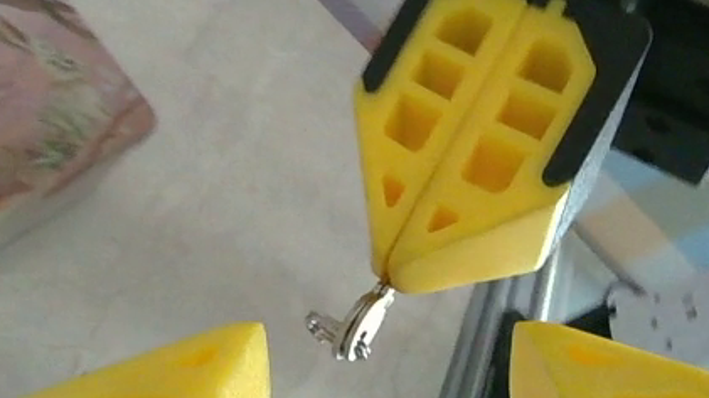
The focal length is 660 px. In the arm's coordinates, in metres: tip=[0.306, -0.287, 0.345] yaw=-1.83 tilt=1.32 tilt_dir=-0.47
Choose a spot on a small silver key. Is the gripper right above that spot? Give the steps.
Small silver key: pixel (349, 328)
Where the gripper would land: below the image
Gap right in the image ≈ 0.017 m
Gap up in the image ≈ 0.023 m
Image right, in the arm's axes = (cos(yaw), sin(yaw)) = (cos(-1.83), sin(-1.83)) = (-0.256, -0.967)
Image up, in the arm's axes = (-sin(yaw), cos(yaw)) = (0.967, -0.256)
Move = gap right · image right + gap up · image up = 0.017 · (-0.256, -0.967) + 0.023 · (0.967, -0.256) = (0.018, -0.022) m
New position = tip + move = (0.306, -0.287) + (0.018, -0.022) = (0.324, -0.309) m
Distance to move = √(0.018² + (-0.022)²) = 0.028 m
Lined up (within 0.02 m)? 0.028 ≥ 0.02, so no
